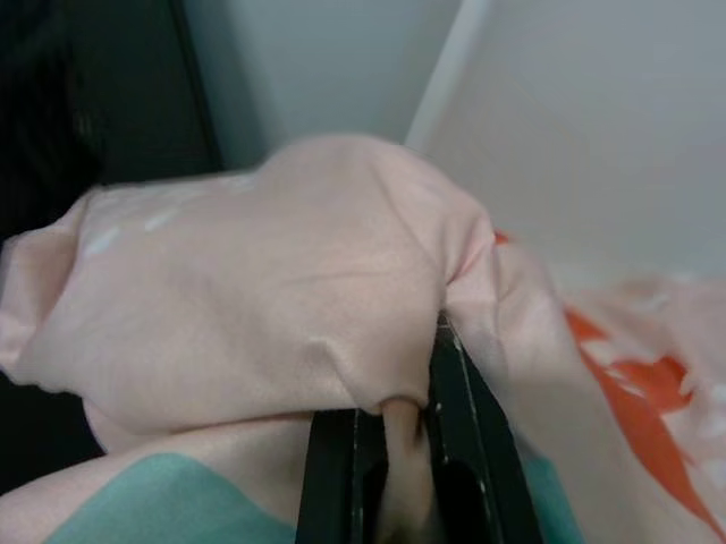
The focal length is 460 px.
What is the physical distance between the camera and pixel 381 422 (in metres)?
0.073

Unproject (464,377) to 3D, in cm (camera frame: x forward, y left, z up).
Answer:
(7.7, -1.6, -1.8)

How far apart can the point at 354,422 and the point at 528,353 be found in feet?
0.165

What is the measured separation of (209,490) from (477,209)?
0.289 ft

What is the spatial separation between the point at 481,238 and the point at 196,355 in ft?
0.240

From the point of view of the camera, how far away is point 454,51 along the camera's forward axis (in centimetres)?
30.9

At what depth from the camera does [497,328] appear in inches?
4.17

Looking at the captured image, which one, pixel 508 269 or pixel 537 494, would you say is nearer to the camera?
pixel 537 494

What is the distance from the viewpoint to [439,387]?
7.4cm

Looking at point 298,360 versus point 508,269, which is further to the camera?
point 508,269

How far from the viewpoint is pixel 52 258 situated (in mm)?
133

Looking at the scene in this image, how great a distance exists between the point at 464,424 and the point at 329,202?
0.178ft

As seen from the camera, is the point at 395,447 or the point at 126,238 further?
the point at 126,238

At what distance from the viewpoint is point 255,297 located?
84mm

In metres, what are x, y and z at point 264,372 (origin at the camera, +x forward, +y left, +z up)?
(0.078, 0.017, -0.017)

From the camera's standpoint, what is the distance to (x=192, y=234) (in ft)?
0.343

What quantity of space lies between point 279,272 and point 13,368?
0.314ft

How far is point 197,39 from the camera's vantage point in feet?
1.816

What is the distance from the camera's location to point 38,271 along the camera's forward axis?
131mm

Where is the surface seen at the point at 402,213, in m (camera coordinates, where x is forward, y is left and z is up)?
(0.104, -0.008, 0.013)

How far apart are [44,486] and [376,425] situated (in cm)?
6.7
